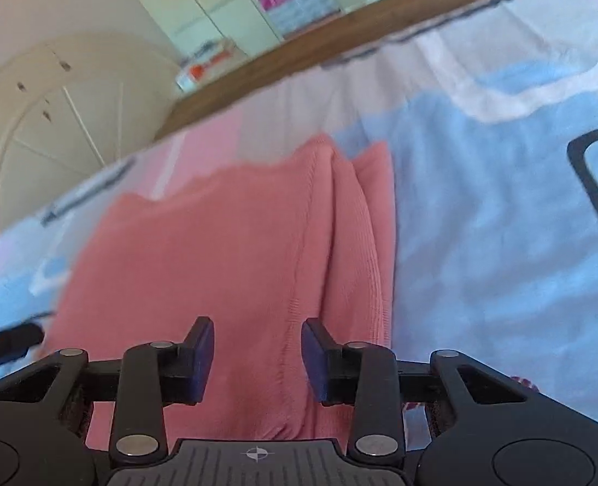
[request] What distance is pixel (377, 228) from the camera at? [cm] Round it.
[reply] 23 cm
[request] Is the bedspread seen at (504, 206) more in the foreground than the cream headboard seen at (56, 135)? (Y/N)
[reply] Y
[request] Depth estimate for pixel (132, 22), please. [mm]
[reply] 1876 mm
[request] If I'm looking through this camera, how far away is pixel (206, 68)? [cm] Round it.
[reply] 208 cm
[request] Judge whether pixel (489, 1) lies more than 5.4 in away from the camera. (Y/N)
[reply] Y
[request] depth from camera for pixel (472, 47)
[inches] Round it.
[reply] 12 in
